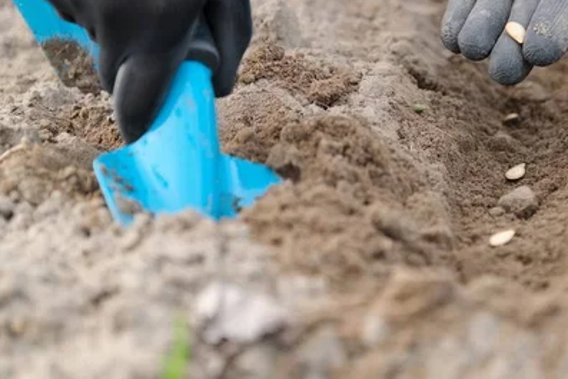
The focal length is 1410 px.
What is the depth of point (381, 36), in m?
0.935
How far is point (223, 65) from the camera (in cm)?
75.4
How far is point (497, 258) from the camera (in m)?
0.735
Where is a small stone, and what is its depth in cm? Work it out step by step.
Pixel: (236, 315)
Edges: (195, 312), (286, 318)
Size in pixels = √((286 − 195)² + (318 − 312)²) = 91 px
Actual size ≈ 4.2 cm
Distance = focal length × actual size / size in pixels = 1410 × 4.2 / 91 = 65.1 cm
